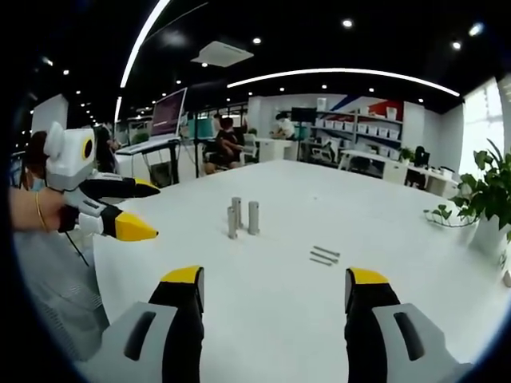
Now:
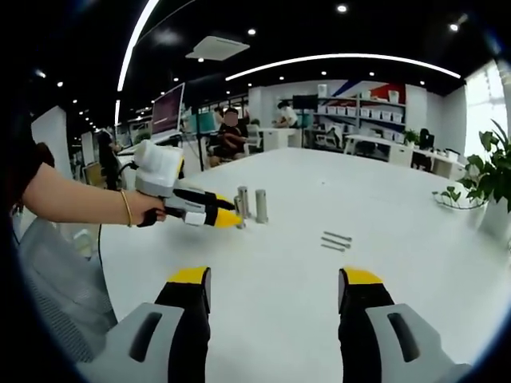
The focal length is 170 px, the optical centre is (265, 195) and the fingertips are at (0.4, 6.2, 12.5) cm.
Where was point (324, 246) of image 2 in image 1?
[312, 260]
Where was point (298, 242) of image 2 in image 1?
[288, 255]
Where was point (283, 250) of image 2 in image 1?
[273, 262]
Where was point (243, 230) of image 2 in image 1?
[234, 240]
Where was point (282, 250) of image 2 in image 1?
[272, 261]
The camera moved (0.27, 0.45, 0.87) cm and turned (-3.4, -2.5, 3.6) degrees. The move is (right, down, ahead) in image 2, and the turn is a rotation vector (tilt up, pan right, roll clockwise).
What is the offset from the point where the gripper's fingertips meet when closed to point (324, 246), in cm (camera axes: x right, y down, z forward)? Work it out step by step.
Same point in image 1: (312, 260)
Lens distortion: small
Without the rotation = (312, 260) rotated by (3.4, 2.5, -3.6) degrees = (323, 246)
Disparity in x = 323 - 324 = -1 px, too small to triangulate
Depth ≈ 25.4 cm
Right of the camera ≈ 9.4 cm
Down from the camera ≈ 8.3 cm
From the fingertips = (right, down, depth) - fingertips = (9.4, 8.3, 25.4) - (0.4, 6.2, 12.5) = (9.0, 2.1, 12.9) cm
Would the fingertips close on that exact spot? no
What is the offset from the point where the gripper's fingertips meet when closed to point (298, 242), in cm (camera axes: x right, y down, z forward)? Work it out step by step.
Same point in image 1: (288, 255)
Lens distortion: small
Without the rotation = (288, 255) rotated by (3.4, 2.5, -3.6) degrees = (298, 243)
Disparity in y = 243 - 242 = 1 px, too small to triangulate
Depth ≈ 27.0 cm
Right of the camera ≈ 5.4 cm
Down from the camera ≈ 7.8 cm
From the fingertips = (right, down, depth) - fingertips = (5.4, 7.8, 27.0) - (0.4, 6.2, 12.5) = (5.0, 1.6, 14.5) cm
Would the fingertips close on that exact spot? no
